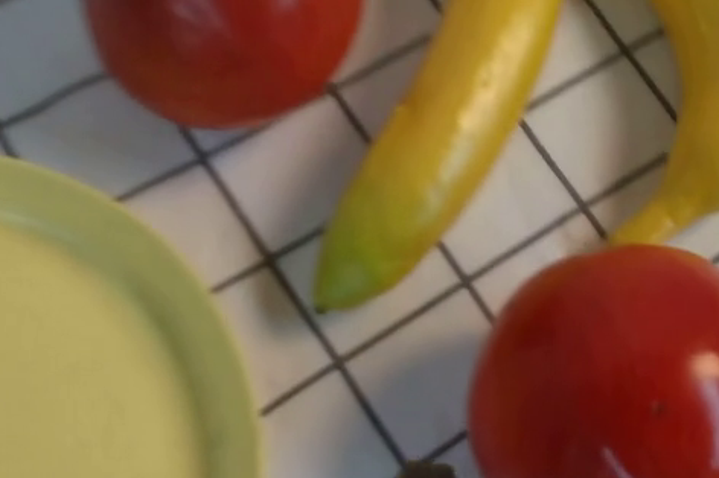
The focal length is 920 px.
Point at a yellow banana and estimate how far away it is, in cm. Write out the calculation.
Position in the image: (434, 151)
Edges: (394, 112), (493, 159)
Size in pixels = sqrt((493 - 394)^2 + (159 - 112)^2) = 110 px
Actual size: about 3.2 cm
Depth = focal length * actual size / size in pixels = 920 * 3.2 / 110 = 26.8 cm
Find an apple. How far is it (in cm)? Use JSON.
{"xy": [628, 417], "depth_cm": 20.3}
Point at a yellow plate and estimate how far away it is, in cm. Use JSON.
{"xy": [86, 463], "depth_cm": 26.6}
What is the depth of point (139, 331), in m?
0.272
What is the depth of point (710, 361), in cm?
20.5
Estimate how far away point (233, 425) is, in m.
0.262
